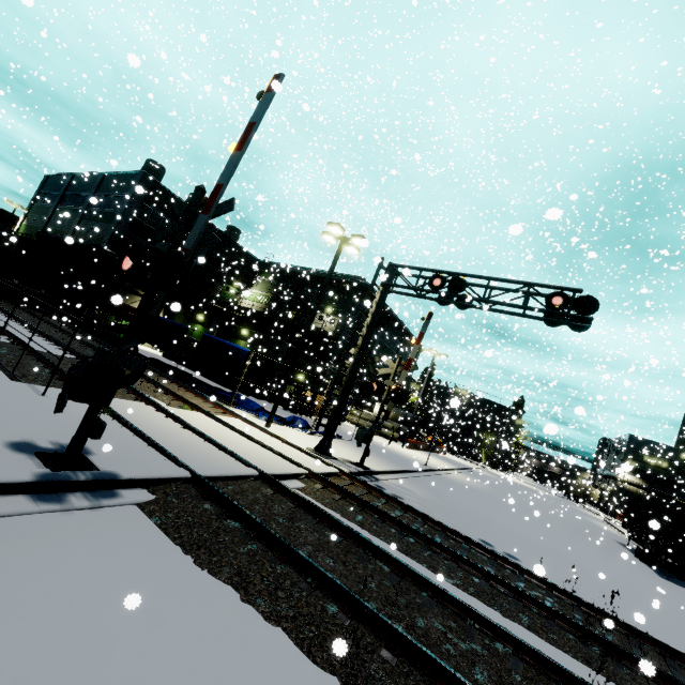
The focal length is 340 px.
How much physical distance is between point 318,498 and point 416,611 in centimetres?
428

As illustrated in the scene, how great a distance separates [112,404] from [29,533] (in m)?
6.39

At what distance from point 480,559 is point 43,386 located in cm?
1248

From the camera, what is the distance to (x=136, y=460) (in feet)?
21.6

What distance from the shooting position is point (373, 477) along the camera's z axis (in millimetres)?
14648

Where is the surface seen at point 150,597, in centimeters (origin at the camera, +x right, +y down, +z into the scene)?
(-215, 285, 383)

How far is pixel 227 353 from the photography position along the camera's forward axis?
18.9m

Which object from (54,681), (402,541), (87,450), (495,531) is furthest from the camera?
(495,531)

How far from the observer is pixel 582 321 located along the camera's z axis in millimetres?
12180

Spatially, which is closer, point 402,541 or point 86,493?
point 86,493

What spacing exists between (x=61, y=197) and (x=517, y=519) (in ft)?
176

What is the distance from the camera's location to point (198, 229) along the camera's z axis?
5770 mm

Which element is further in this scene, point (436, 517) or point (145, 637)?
point (436, 517)

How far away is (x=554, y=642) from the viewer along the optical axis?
6.43 m

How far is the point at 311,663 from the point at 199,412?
35.1 ft

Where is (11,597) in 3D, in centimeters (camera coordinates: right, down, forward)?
(-309, 238, 319)

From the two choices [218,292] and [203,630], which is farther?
[218,292]

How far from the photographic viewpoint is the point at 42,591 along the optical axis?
3383mm

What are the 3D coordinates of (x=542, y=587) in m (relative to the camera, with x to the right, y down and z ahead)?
(5.27, 6.46, 9.05)

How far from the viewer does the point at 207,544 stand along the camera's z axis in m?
5.15

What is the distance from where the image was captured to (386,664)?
13.4 ft

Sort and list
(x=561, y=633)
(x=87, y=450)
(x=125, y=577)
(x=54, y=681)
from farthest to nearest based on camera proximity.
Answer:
(x=561, y=633)
(x=87, y=450)
(x=125, y=577)
(x=54, y=681)

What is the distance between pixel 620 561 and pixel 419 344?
16.8m
